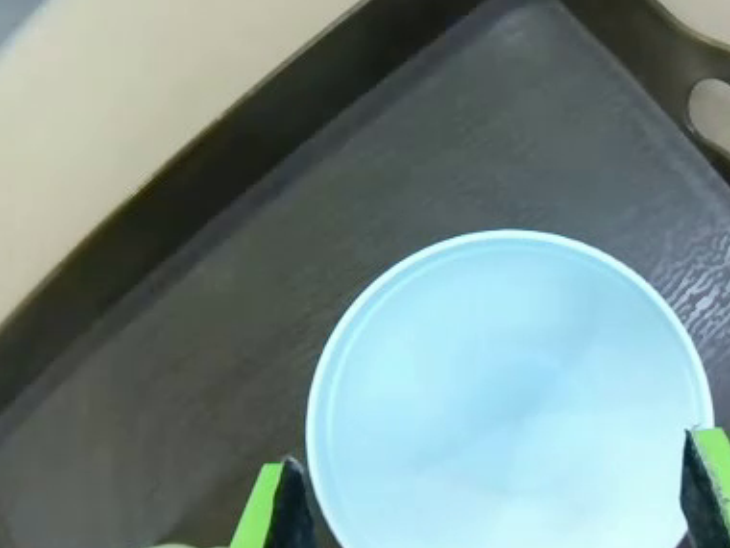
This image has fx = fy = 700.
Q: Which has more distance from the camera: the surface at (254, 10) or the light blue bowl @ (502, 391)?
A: surface at (254, 10)
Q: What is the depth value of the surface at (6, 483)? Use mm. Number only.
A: 307
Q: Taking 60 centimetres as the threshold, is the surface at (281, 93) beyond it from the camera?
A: No.
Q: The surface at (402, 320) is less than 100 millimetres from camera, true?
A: No.
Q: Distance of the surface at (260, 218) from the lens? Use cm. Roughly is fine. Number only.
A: 28
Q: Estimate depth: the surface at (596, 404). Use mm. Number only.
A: 181
